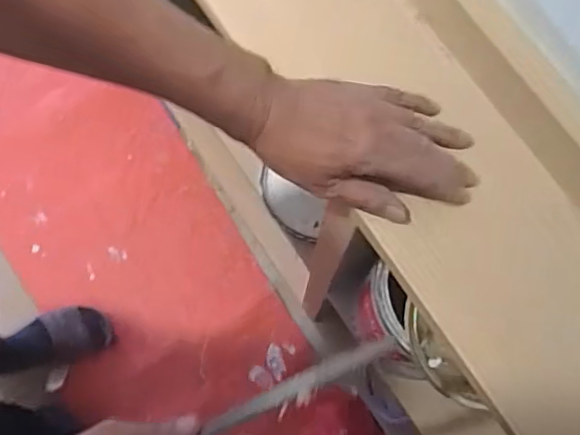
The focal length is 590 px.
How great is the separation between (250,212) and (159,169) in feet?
0.704

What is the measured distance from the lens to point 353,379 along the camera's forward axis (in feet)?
3.531

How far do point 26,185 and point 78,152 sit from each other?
132 mm

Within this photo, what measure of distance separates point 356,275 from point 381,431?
0.488 meters

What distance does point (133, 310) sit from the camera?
1.186 meters

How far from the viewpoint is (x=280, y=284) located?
1.201 metres

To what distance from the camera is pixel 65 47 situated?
1.072 ft

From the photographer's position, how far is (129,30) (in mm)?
326

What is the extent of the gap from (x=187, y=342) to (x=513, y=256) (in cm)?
85.8

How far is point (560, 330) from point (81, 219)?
103.0 centimetres

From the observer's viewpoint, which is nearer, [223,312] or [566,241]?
[566,241]

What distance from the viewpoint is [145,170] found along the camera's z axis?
48.97 inches

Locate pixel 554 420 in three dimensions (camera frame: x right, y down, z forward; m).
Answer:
(0.180, 0.138, 0.398)

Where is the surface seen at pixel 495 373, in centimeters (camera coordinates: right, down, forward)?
(14.2, 10.8, 40.5)

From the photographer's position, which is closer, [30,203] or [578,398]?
[578,398]

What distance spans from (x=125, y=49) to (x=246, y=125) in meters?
0.090

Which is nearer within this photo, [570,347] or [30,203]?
[570,347]

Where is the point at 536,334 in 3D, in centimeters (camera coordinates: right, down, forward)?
(17.3, 8.2, 41.1)

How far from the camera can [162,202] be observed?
123.4 centimetres

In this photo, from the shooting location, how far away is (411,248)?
42.4 centimetres

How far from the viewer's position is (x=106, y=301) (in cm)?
118.8
